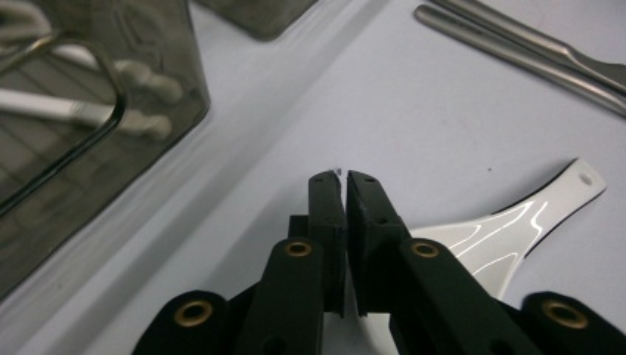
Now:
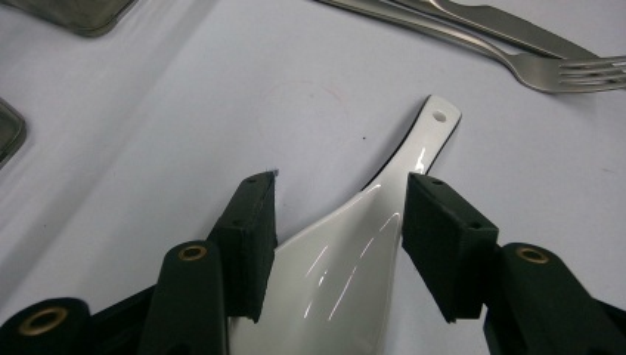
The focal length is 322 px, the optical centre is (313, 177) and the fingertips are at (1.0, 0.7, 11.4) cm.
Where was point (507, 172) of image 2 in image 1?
out of view
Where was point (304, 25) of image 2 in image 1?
[441, 58]
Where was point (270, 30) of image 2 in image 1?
[410, 57]
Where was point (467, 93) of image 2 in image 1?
[596, 147]
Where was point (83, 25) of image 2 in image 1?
[257, 30]
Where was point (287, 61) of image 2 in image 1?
[423, 87]
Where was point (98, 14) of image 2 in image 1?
[269, 22]
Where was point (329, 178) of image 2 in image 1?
[456, 197]
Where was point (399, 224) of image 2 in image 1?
[515, 264]
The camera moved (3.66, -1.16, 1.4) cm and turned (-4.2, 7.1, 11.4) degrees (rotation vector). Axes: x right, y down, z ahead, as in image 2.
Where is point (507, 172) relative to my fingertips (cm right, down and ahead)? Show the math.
Match in image 1: out of view, so can't triangulate
Depth ~ 14.2 cm
Right of the camera = (x - centre x) * depth / focal length = (507 - 313) * 14.2 / 322 = 8.6 cm
Down from the camera = (y - centre y) * depth / focal length = (172 - 177) * 14.2 / 322 = -0.2 cm
From the fingertips = (right, down, depth) - fingertips = (8.6, -0.2, 14.2) - (1.0, 0.7, 11.4) = (7.6, -0.9, 2.8) cm
Between the fingers? no
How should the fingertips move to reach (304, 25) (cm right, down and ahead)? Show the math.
Match in image 1: (441, 58)
Lens distortion: small
Corrected for the turn = (441, 58) rotated by (4.2, -7.1, -11.4) degrees = (373, 16)
Disparity in x = 373 - 304 = 69 px
Pixels from centre = 373 - 313 = 60 px
Depth = (focal length * move right - pixels from centre * move ahead) / disparity = (322 * 3.66 - 60 * 1.4) / 69 = (1178.52 - 84) / 69 = 1094.52 / 69 = 15.9 cm
Right of the camera = (x - centre x) * depth / focal length = (304 - 313) * 15.9 / 322 = -0.4 cm
Down from the camera = (y - centre y) * depth / focal length = (25 - 177) * 15.9 / 322 = -7.5 cm
From the fingertips = (right, down, depth) - fingertips = (-0.4, -7.5, 15.9) - (1.0, 0.7, 11.4) = (-1.4, -8.2, 4.5) cm
Between the fingers? no
